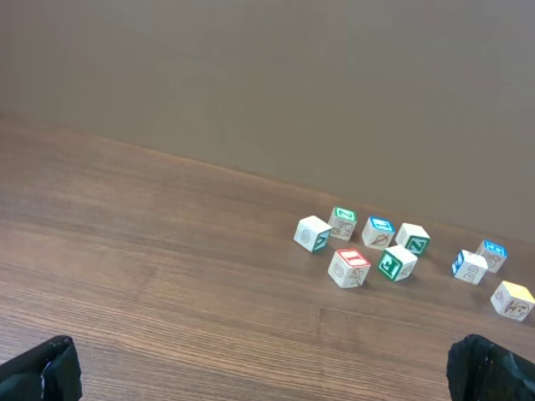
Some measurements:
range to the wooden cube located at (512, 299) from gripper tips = 0.449m
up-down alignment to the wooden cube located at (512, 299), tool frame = 0.207m down
